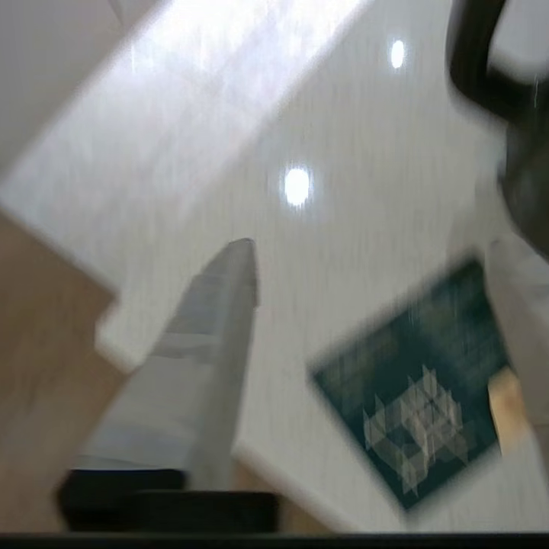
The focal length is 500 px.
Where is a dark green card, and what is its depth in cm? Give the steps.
Pixel: (402, 382)
Endpoints: (392, 316), (484, 452)
Apparent span = √((484 − 392)² + (452 − 316)²) = 164 px
Real span ≈ 10.1 cm
Depth = focal length × real span ÷ apparent span = 500 × 10.1 ÷ 164 = 30.8 cm
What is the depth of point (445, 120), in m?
0.373
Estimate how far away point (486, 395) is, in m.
0.312
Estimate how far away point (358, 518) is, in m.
0.293
